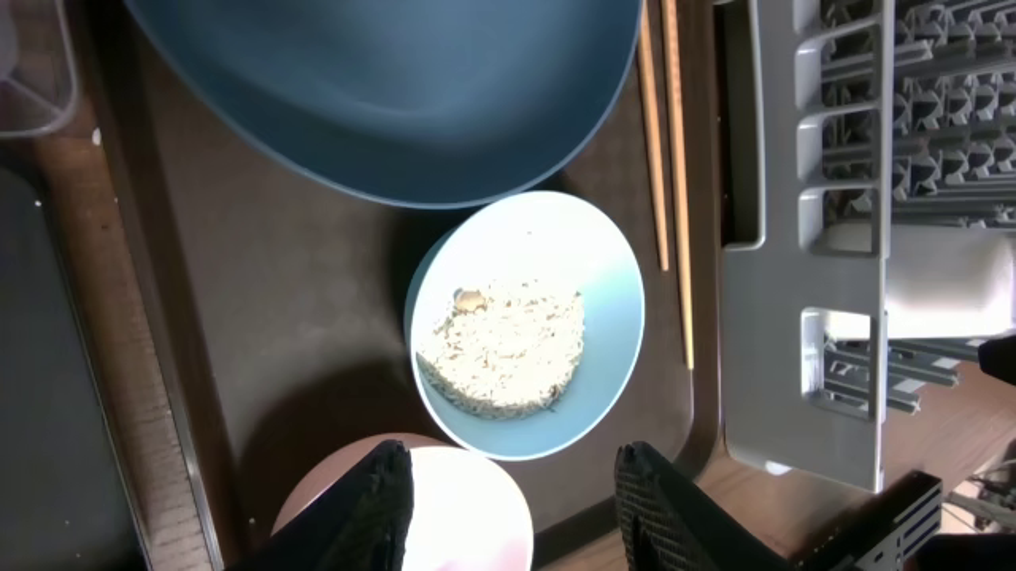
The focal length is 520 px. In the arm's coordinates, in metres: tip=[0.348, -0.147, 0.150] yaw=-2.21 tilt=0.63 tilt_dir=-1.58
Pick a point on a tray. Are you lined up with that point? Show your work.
Tray: at (277, 260)
Spot straight below the gripper: (332, 328)
Error right in the picture ≈ -0.023 m
Error up in the picture ≈ 0.030 m
Picture right, in the arm's axes = (cos(yaw), sin(yaw)) = (cos(-2.21), sin(-2.21)) = (-0.597, -0.803)
Picture up, in the arm's axes = (-sin(yaw), cos(yaw)) = (0.803, -0.597)
Move = error right × picture right + error up × picture up = -0.023 × (-0.597, -0.803) + 0.030 × (0.803, -0.597) = (0.038, 0.001) m
Target = tip + move = (0.348, -0.147) + (0.038, 0.001) = (0.386, -0.146) m
Length of the move = √(0.038² + 0.001²) = 0.038 m
Lined up (within 0.02 m)? 0.038 ≥ 0.02, so no
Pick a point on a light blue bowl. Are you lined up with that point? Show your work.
Light blue bowl: at (542, 237)
Spot straight below the gripper: (332, 328)
Error right in the picture ≈ 0.096 m
Error up in the picture ≈ 0.042 m
Picture right, in the arm's axes = (cos(yaw), sin(yaw)) = (cos(-2.21), sin(-2.21)) = (-0.597, -0.803)
Picture up, in the arm's axes = (-sin(yaw), cos(yaw)) = (0.803, -0.597)
Move = error right × picture right + error up × picture up = 0.096 × (-0.597, -0.803) + 0.042 × (0.803, -0.597) = (-0.024, -0.102) m
Target = tip + move = (0.348, -0.147) + (-0.024, -0.102) = (0.324, -0.249) m
Length of the move = √((-0.024)² + (-0.102)²) = 0.105 m
Lined up (within 0.02 m)? 0.105 ≥ 0.02, so no
